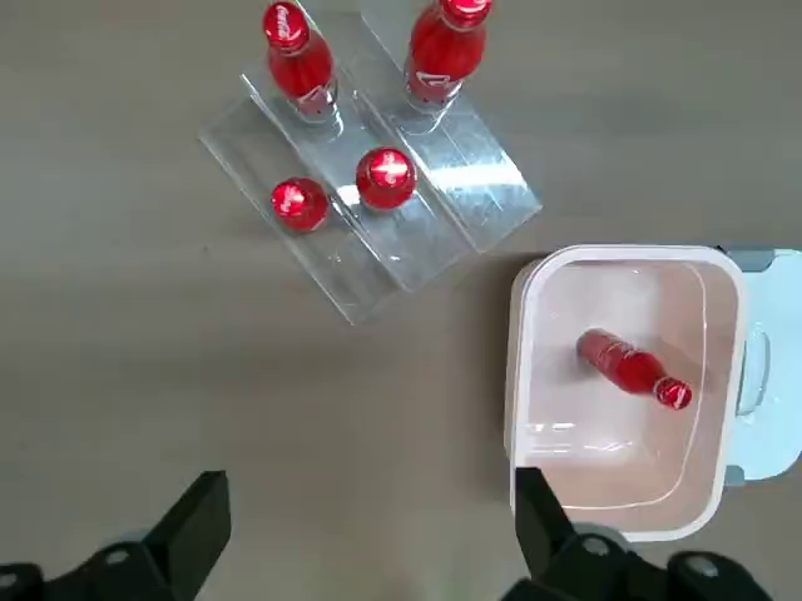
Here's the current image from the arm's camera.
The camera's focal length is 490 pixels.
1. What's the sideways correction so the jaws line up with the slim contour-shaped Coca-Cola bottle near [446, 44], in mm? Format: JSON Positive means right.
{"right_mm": 36}
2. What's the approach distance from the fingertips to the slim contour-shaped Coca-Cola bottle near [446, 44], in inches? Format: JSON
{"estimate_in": 6.9}
